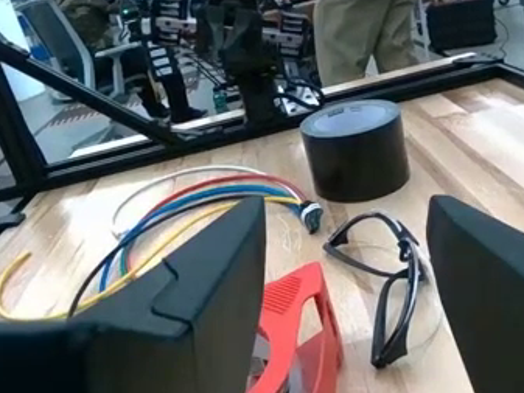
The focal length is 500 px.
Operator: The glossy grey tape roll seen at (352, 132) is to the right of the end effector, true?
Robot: yes
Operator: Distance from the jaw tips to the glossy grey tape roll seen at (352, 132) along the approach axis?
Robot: 0.356 meters
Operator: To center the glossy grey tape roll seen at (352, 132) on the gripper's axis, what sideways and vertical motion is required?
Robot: right by 0.038 meters and down by 0.113 meters
